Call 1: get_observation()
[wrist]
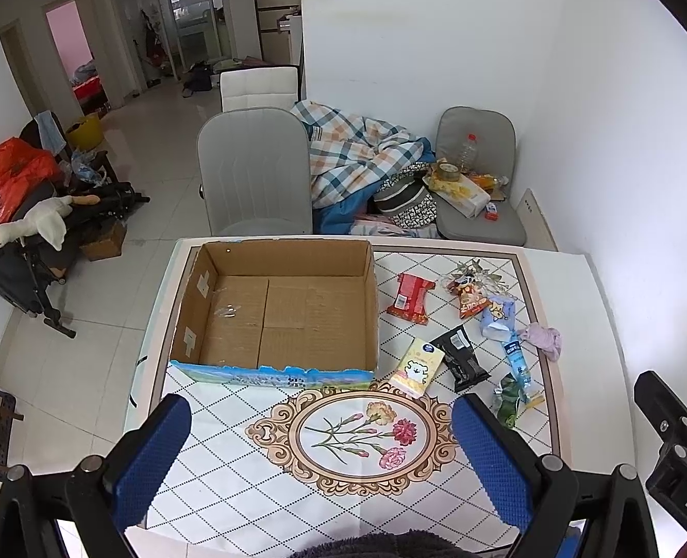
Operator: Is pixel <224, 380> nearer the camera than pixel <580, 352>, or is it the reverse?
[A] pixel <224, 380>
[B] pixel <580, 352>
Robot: A
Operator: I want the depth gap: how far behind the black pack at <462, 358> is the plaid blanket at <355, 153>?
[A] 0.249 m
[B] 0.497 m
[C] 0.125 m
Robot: B
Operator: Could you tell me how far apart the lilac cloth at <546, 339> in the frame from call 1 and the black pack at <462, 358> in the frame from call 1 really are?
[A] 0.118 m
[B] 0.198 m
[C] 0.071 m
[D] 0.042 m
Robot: B
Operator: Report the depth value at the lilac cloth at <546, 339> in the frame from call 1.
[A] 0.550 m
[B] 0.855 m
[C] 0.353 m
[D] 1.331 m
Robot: A
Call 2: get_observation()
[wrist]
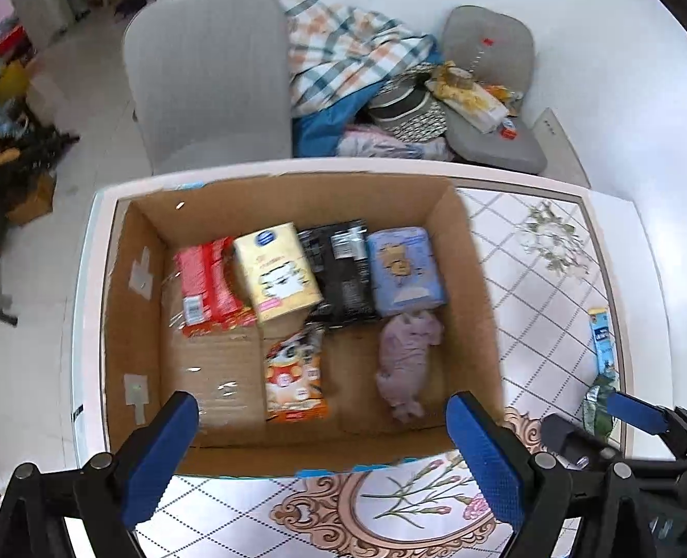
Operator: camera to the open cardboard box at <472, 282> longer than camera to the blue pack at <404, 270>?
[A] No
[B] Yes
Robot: A
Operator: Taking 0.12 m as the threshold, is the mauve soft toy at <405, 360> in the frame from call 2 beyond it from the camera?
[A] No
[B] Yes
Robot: B
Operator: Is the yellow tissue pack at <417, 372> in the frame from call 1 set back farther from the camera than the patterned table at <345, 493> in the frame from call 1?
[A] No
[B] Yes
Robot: B
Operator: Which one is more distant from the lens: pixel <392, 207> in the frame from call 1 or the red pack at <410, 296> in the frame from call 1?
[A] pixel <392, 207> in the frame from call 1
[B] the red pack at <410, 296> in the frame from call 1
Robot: A
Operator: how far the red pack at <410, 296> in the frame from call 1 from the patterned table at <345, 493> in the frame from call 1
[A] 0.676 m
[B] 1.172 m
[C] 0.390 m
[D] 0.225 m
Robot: C
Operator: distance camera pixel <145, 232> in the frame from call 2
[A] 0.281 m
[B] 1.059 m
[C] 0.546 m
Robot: A
